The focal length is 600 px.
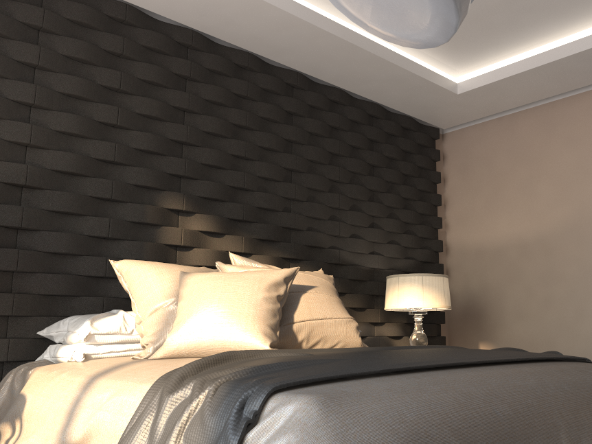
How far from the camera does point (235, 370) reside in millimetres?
1686

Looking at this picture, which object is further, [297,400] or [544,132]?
[544,132]

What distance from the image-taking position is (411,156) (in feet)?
16.2

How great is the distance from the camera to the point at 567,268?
424 cm

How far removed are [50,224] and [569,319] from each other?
3.40 metres

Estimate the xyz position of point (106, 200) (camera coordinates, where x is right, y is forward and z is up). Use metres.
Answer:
(-0.97, 3.27, 0.11)

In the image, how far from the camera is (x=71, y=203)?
10.2 feet

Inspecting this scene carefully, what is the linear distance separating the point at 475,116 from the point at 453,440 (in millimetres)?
3958

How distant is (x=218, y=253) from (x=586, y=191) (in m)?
2.66

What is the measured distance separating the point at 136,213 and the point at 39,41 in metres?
0.96

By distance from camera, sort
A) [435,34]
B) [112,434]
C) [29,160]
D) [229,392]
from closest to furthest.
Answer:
[435,34]
[229,392]
[112,434]
[29,160]

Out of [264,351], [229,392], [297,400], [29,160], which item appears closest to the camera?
[297,400]

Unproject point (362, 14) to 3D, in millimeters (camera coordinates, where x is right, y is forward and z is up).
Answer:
(26, 235, 81)

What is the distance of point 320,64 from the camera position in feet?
13.4

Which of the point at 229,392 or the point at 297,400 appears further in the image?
the point at 229,392

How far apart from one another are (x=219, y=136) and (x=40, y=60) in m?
1.03

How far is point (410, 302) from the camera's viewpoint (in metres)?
3.89

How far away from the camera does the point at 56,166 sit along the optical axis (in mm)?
3103

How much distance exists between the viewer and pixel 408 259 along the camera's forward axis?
15.6 feet

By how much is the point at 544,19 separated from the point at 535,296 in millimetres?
2021

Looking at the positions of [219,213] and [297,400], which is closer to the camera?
[297,400]

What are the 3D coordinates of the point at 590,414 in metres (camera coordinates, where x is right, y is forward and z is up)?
(0.92, 1.80, -0.61)

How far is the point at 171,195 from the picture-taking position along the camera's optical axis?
11.4 feet
